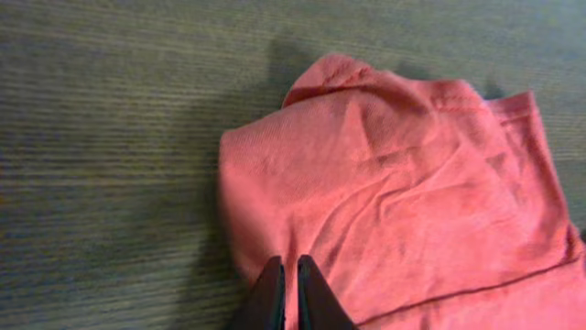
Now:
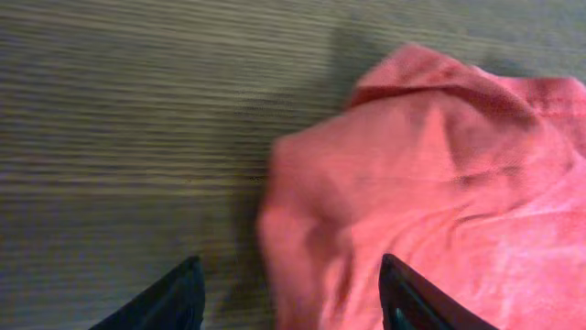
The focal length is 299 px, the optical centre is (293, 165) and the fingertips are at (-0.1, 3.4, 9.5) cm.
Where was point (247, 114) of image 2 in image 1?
[198, 112]
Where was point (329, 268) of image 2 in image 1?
[277, 244]
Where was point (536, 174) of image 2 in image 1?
[432, 152]
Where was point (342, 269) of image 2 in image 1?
[287, 245]
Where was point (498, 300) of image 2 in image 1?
[422, 265]
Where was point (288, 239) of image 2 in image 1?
[241, 219]
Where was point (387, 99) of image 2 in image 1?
[316, 97]
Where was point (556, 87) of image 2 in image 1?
[450, 87]
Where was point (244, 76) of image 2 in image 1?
[195, 80]
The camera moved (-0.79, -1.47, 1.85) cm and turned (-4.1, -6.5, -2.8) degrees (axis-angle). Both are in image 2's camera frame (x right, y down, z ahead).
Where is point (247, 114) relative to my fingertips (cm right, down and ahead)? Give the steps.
Match in image 1: (198, 112)
Lens distortion: small
With the camera's turn undone = (198, 112) rotated by (4.1, 6.5, 2.8) degrees = (236, 88)
Shift in y = 88 - 114 = -26 px
Pixels from centre = 88 - 165 = -77 px
Depth = (focal length × move down - pixels from centre × move ahead) / shift = (299 × (-1.47) - (-77) × 1.85) / (-26) = (-439.53 - (-142.45)) / (-26) = -297.08 / (-26) = 11.4 cm
Right of the camera = (x - centre x) × depth / focal length = (247 - 293) × 11.4 / 299 = -1.8 cm
Down from the camera = (y - centre y) × depth / focal length = (114 - 165) × 11.4 / 299 = -1.9 cm
From the fingertips = (right, down, depth) - fingertips = (-1.8, -1.9, 11.4) - (-0.1, 3.4, 9.5) = (-1.7, -5.3, 1.9) cm
Between the fingers? no
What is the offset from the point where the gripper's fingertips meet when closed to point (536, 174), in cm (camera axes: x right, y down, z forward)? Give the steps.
Match in image 1: (432, 152)
Lens distortion: small
With the camera's turn undone = (432, 152) rotated by (4.1, 6.5, 2.8) degrees = (478, 137)
Shift in x = 478 - 536 = -58 px
Pixels from centre = 478 - 293 = 185 px
Depth = (focal length × move right - pixels from centre × move ahead) / shift = (299 × (-0.79) - 185 × 1.85) / (-58) = (-236.21 - 342.25) / (-58) = -578.46 / (-58) = 10.0 cm
Right of the camera = (x - centre x) × depth / focal length = (536 - 293) × 10.0 / 299 = 8.1 cm
Down from the camera = (y - centre y) × depth / focal length = (174 - 165) × 10.0 / 299 = 0.3 cm
From the fingertips = (right, down, depth) - fingertips = (8.1, 0.3, 10.0) - (-0.1, 3.4, 9.5) = (8.2, -3.1, 0.5) cm
Between the fingers? no
